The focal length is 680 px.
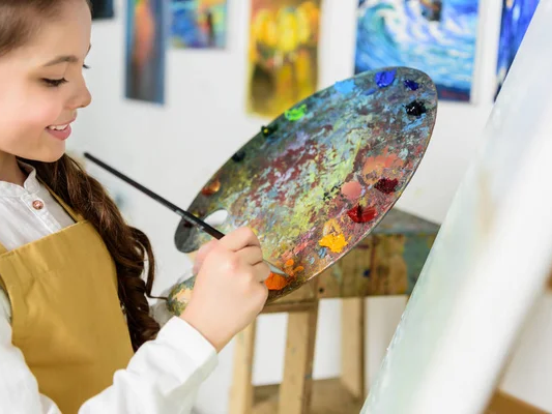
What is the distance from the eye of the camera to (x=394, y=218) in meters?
1.49

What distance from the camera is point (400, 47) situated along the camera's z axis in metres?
1.58

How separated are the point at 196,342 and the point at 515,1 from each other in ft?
3.15

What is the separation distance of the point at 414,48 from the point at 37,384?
111cm

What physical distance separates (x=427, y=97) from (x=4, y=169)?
580mm

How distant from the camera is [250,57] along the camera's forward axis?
2205mm

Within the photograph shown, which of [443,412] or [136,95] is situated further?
[136,95]

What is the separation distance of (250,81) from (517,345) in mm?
1825

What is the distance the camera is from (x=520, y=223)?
0.47m

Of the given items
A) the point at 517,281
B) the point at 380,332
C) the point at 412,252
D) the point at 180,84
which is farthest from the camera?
the point at 180,84

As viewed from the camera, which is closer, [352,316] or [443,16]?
[443,16]

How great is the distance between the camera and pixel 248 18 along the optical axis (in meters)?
2.20

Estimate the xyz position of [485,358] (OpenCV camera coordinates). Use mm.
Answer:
(147, 107, 476)

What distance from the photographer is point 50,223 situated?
96 cm

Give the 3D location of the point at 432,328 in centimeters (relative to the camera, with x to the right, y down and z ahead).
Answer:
(12, 9, 52)

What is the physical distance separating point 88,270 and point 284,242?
29cm

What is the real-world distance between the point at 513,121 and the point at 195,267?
567 mm

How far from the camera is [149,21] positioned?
2.82 meters

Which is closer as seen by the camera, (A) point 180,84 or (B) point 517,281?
(B) point 517,281

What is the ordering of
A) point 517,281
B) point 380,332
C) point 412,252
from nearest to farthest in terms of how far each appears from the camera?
point 517,281, point 412,252, point 380,332

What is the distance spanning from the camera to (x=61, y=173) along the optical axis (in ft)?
3.49

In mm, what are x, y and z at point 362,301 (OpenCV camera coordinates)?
(247, 269, 1928)

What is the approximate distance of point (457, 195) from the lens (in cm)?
57
